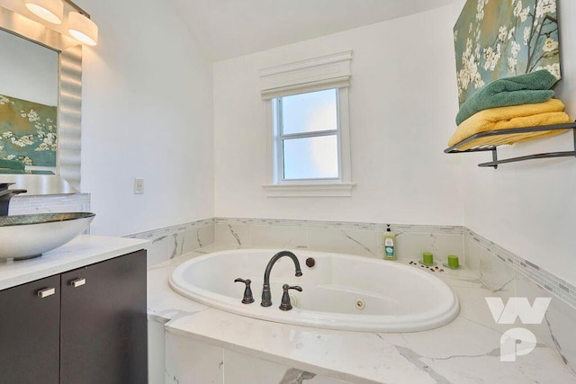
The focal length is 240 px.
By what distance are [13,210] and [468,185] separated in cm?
248

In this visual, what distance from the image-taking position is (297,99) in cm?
225

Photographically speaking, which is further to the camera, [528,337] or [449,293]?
[449,293]

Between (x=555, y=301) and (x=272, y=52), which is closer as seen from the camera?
(x=555, y=301)

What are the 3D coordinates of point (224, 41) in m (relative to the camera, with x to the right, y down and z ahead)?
(-0.58, -1.38, 2.25)

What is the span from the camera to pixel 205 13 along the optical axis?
6.72 feet

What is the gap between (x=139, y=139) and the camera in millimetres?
1689

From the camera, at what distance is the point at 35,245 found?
0.74 meters

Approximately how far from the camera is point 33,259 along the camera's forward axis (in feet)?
2.58

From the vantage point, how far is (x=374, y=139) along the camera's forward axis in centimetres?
192

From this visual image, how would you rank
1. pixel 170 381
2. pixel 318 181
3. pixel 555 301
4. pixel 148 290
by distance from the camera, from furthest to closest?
pixel 318 181 → pixel 148 290 → pixel 170 381 → pixel 555 301

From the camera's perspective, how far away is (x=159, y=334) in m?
1.06

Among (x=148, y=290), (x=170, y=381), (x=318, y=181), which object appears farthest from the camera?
(x=318, y=181)

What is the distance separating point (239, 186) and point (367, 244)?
125 cm

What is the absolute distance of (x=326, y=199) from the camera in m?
2.06

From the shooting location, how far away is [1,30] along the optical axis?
1.09 meters

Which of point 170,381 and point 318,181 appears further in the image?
point 318,181

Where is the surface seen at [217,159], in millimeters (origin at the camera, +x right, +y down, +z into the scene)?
(-700, -321, 2426)

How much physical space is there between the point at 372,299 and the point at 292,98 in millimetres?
1782

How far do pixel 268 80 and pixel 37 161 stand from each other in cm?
171

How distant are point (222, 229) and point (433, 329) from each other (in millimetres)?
1884

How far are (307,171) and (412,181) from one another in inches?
33.7

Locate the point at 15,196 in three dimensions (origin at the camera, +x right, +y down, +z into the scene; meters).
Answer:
(-1.21, 0.02, 1.09)
